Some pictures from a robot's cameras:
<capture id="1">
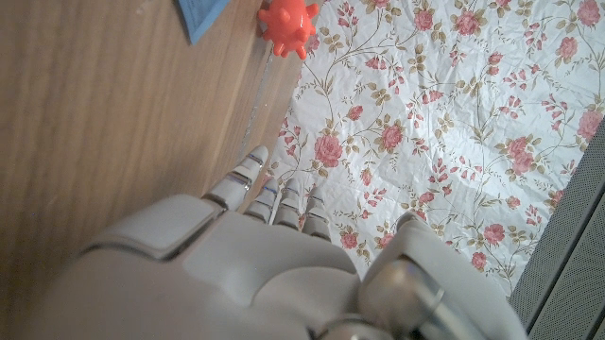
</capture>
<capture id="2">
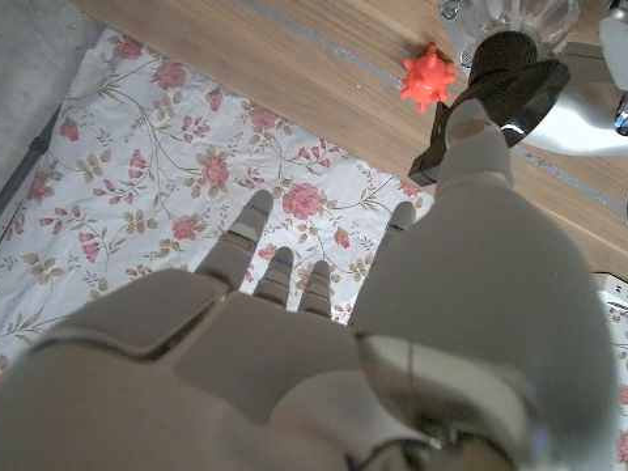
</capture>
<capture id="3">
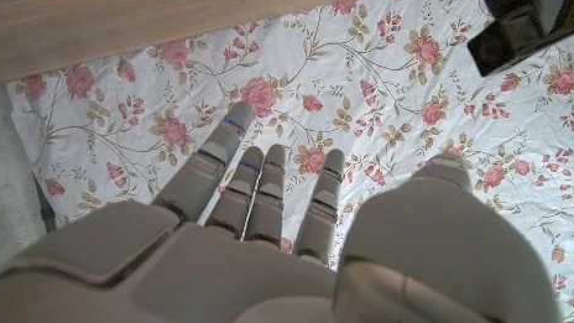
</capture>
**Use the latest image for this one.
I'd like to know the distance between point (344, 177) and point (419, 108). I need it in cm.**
Point (344, 177) and point (419, 108) sit about 22.2cm from each other.

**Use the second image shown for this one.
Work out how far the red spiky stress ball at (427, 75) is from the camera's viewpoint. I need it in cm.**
The range from the camera to the red spiky stress ball at (427, 75) is 33.7cm.

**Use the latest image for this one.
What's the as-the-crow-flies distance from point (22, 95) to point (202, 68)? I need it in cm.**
A straight line from point (22, 95) to point (202, 68) would be 37.1cm long.

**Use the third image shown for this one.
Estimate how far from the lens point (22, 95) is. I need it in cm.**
Point (22, 95) is at a depth of 58.4cm.

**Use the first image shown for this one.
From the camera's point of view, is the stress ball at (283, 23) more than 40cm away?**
No.

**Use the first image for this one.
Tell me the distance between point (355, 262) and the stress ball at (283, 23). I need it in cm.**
The distance from point (355, 262) to the stress ball at (283, 23) is 58.9cm.

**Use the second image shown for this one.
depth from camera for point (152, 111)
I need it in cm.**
The depth of point (152, 111) is 65.6cm.

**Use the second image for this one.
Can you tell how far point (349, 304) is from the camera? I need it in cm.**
The distance from the camera to point (349, 304) is 66.0cm.

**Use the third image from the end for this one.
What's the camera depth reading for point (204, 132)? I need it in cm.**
The depth of point (204, 132) is 19.8cm.

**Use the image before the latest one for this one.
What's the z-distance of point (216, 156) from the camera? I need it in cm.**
The range from the camera to point (216, 156) is 66.6cm.

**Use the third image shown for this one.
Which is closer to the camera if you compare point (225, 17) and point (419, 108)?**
In the depth comparison of point (225, 17) and point (419, 108), the closer one is point (225, 17).

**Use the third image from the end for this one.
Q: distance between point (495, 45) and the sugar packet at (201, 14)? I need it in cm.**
The segment joining point (495, 45) and the sugar packet at (201, 14) has a length of 73.8cm.

